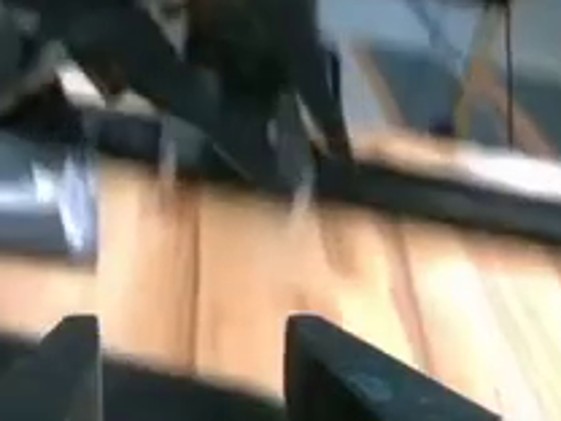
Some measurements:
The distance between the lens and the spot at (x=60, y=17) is 291 mm.
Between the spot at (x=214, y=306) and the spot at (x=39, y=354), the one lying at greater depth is the spot at (x=214, y=306).
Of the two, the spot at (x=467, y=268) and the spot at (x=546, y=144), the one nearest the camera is the spot at (x=467, y=268).
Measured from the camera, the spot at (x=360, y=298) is 600 mm away.
